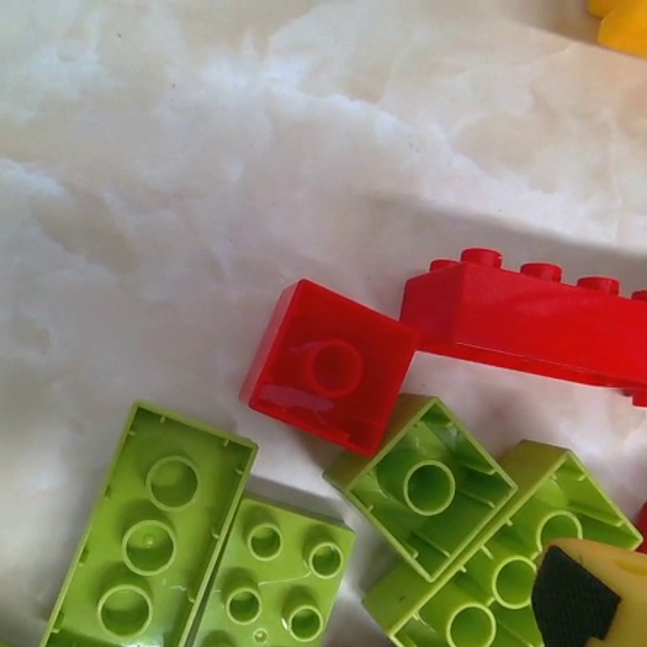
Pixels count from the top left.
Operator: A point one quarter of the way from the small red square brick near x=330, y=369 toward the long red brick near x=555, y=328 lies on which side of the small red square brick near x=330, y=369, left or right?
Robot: Right
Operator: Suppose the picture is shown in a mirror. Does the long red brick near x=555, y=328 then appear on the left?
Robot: Yes
